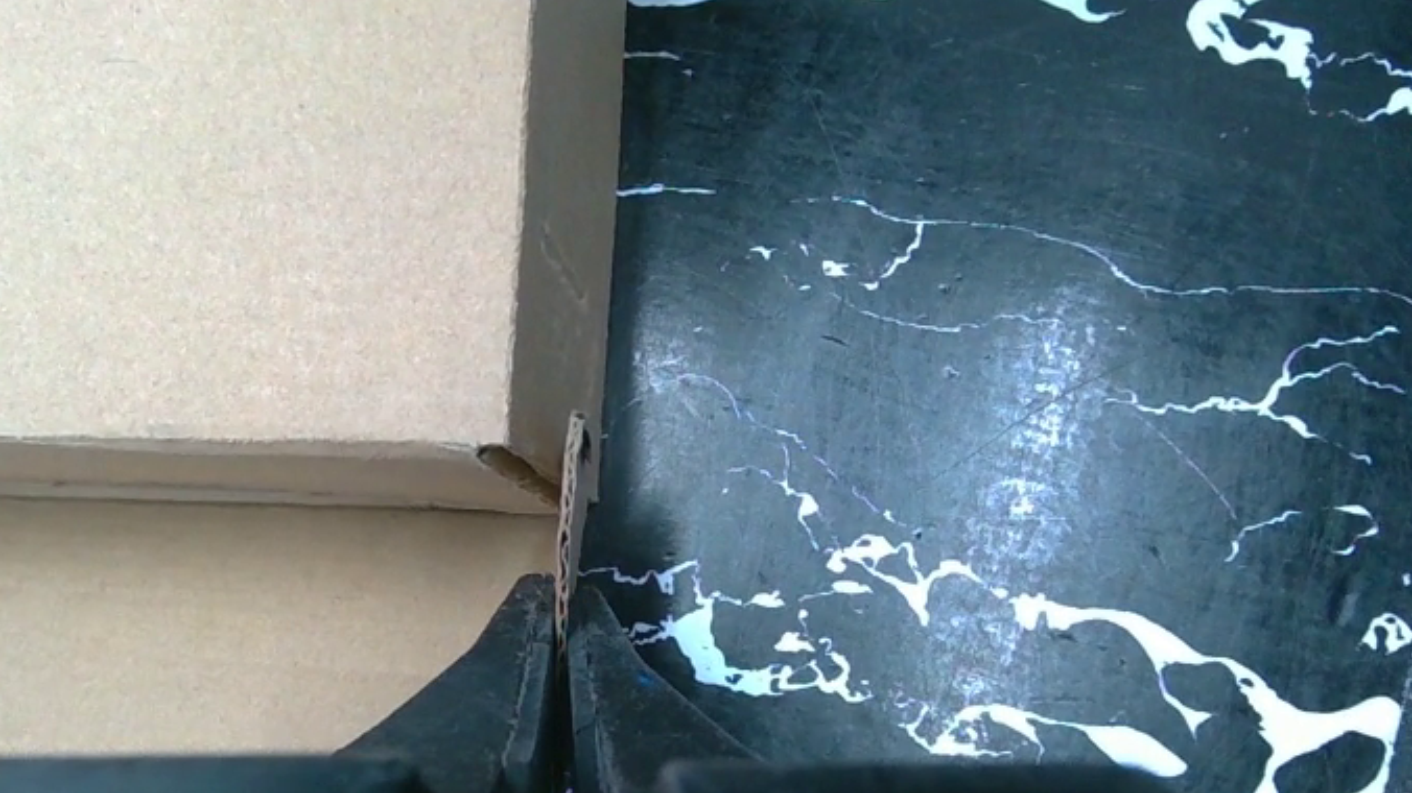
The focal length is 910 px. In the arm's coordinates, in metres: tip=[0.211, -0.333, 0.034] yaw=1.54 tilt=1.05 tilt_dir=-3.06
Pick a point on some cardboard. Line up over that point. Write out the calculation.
Cardboard: pixel (157, 241)
Where the gripper would land: (579, 605)
Offset right in the image: about -0.048 m
Offset up in the image: about 0.048 m
Image right, in the arm's axes = (cos(yaw), sin(yaw)) = (cos(1.54), sin(1.54)) = (0.031, 1.000)
Image up, in the arm's axes = (-sin(yaw), cos(yaw)) = (-1.000, 0.031)
Move = offset right * image right + offset up * image up = -0.048 * (0.031, 1.000) + 0.048 * (-1.000, 0.031) = (-0.049, -0.047) m
Target = tip + move = (0.211, -0.333) + (-0.049, -0.047) = (0.162, -0.380) m
Length of the move = sqrt((-0.049)^2 + (-0.047)^2) = 0.068 m
Lined up to begin with (within 0.02 m)? 0.068 >= 0.02, so no
